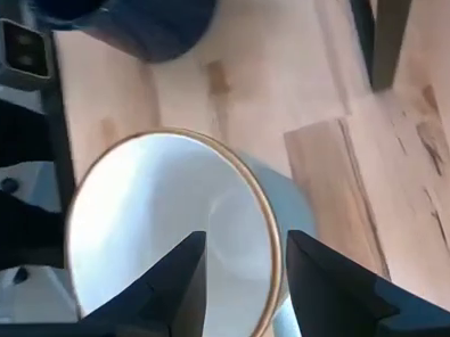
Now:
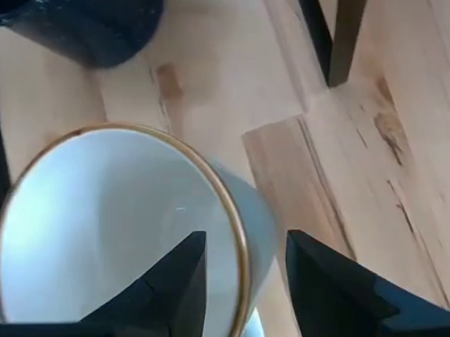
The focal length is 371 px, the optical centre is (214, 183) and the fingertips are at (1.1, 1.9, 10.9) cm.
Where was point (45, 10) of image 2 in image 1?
[109, 15]
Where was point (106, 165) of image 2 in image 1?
[159, 165]
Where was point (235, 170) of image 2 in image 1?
[275, 167]
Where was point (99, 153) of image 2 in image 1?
[154, 154]
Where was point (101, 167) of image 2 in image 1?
[155, 167]
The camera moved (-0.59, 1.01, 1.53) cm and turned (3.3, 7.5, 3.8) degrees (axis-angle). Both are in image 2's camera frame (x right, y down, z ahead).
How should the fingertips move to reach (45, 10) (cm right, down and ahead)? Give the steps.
In image 1: (109, 15)
Lens distortion: small
Corrected for the turn = (109, 15) rotated by (-3.3, -7.5, -3.8) degrees = (47, 42)
Shift in y = 42 − 10 = 32 px
Pixels from centre = 42 − 183 = -141 px
Depth = (focal length × move down − pixels from centre × move ahead) ÷ shift = (371 × 1.01 − (-141) × 1.53) ÷ 32 = (374.71 − (-215.73)) ÷ 32 = 590.44 ÷ 32 = 18.5 cm
Right of the camera ≈ -8.6 cm
Down from the camera ≈ -8.7 cm
Offset = (right, down, depth) − fingertips = (-8.6, -8.7, 18.5) − (1.1, 1.9, 10.9) = (-9.7, -10.6, 7.6) cm
Between the fingers? no
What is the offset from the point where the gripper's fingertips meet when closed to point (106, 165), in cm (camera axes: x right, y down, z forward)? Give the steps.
In image 1: (159, 165)
Lens distortion: small
Corrected for the turn = (159, 165) rotated by (-3.3, -7.5, -3.8) degrees = (108, 192)
Shift in y = 192 − 165 = 27 px
Pixels from centre = 192 − 183 = 9 px
Depth = (focal length × move down − pixels from centre × move ahead) ÷ shift = (371 × 1.01 − 9 × 1.53) ÷ 27 = (374.71 − 13.77) ÷ 27 = 360.94 ÷ 27 = 13.4 cm
Right of the camera = (x − centre x) × depth ÷ focal length = (106 − 214) × 13.4 ÷ 371 = -3.9 cm
Down from the camera = (y − centre y) × depth ÷ focal length = (165 − 183) × 13.4 ÷ 371 = -0.7 cm
Offset = (right, down, depth) − fingertips = (-3.9, -0.7, 13.4) − (1.1, 1.9, 10.9) = (-5.0, -2.6, 2.5) cm
Between the fingers? no
